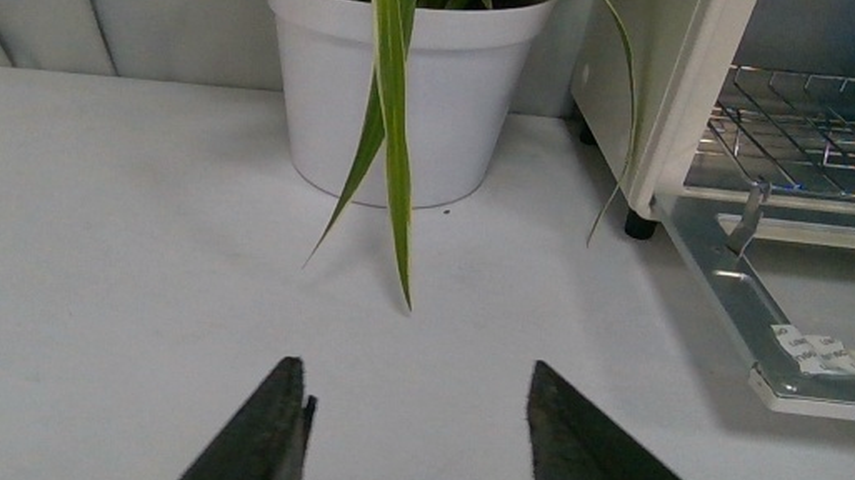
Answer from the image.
fingertip plane to the oven at (695, 32): 26.3 cm
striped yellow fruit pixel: not in the image
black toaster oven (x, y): not found
